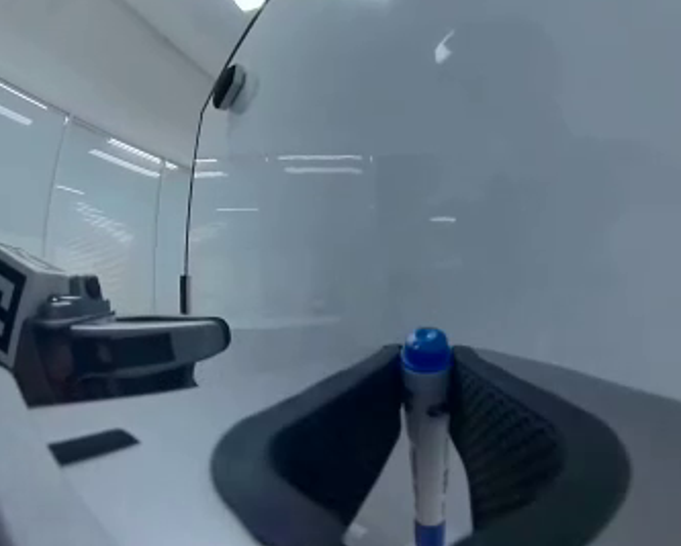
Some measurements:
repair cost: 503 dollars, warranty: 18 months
What's the range from the camera to the spot at <626, 158>? In cm, please. Digits only.
8.6

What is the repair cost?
503 dollars

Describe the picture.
A black gripper holds a marker in front of a large, glossy whiteboard, with another dark gripper-like device at left and glass panels behind it.

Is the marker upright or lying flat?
The marker is upright.

Could you estimate how far the spot at <332, 389> is from the camera? In cm, please. Digits only.
8.7

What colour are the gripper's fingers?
Black.

